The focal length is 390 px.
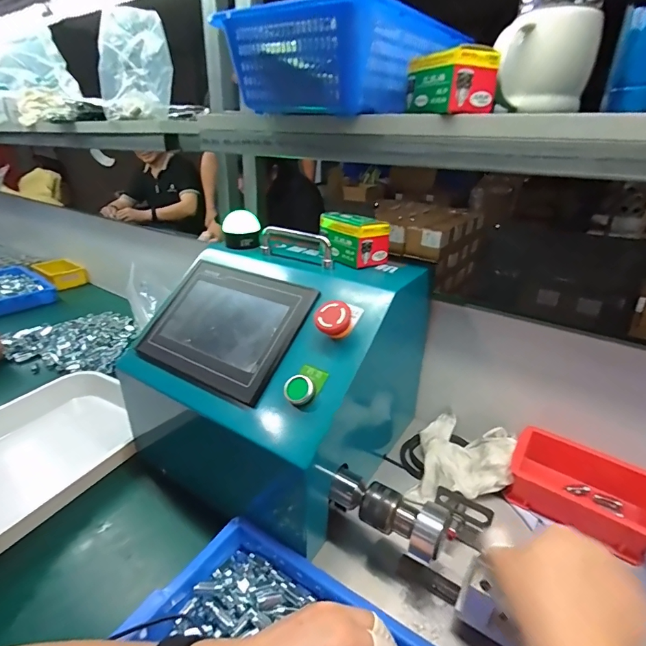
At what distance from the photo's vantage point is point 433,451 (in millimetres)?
524

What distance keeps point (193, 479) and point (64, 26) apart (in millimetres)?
1840

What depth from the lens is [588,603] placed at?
24.9 centimetres

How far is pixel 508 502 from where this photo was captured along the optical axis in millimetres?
480

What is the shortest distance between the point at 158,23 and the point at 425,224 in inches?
73.35

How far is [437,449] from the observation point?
20.78 inches

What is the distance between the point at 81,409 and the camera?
2.263ft

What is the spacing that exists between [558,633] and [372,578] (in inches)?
7.96

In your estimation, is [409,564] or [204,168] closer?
[409,564]

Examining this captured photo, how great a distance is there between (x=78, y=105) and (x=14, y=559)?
0.77 meters

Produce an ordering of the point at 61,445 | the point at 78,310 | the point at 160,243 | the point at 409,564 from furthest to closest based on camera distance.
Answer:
1. the point at 160,243
2. the point at 78,310
3. the point at 61,445
4. the point at 409,564

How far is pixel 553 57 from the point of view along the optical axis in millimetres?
392

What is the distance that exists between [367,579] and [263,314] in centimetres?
30.1

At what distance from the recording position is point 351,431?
1.880 ft

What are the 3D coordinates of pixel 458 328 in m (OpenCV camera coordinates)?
(0.193, 0.007, 0.556)

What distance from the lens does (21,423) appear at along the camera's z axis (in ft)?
2.06

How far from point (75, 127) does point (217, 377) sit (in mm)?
713

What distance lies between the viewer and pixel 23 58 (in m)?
0.95

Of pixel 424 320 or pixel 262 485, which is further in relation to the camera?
pixel 424 320

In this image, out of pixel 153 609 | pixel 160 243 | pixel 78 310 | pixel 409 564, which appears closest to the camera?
pixel 153 609

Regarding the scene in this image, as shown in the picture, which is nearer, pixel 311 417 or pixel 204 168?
pixel 311 417

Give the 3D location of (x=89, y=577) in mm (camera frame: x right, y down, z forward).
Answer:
(-253, 276, 424)

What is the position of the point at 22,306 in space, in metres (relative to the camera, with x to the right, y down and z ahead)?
(-0.804, -0.043, 1.045)
